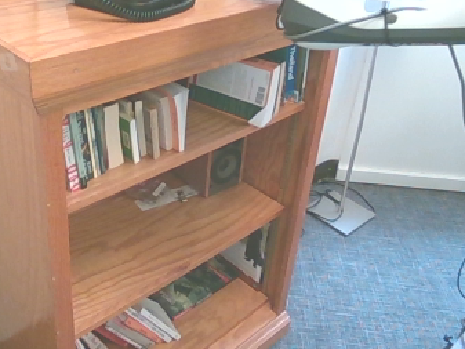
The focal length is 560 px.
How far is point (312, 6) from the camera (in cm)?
67.9
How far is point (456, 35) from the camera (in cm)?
61.0
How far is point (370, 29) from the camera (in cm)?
65.8
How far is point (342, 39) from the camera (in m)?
0.677
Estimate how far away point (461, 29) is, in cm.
60.5
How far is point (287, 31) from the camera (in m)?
0.717
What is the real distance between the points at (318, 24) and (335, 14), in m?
0.024
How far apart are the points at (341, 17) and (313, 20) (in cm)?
3.2
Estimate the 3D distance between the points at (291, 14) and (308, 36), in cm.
3.5
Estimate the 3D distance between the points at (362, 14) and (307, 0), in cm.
6.7
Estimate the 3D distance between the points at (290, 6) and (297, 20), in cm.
2.5
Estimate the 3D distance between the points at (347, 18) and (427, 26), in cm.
8.9
